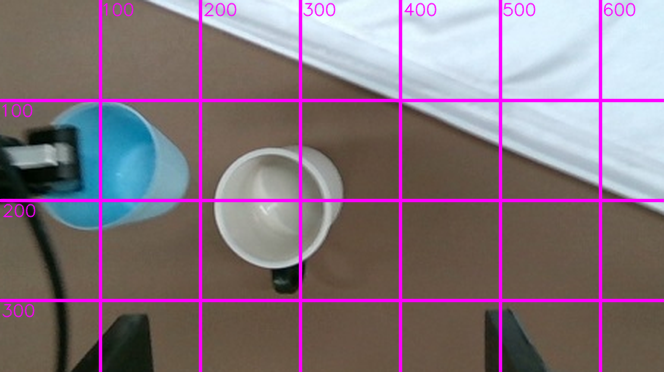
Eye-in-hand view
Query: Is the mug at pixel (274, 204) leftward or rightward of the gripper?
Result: left
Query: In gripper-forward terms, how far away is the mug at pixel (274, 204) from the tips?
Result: 32.3 cm
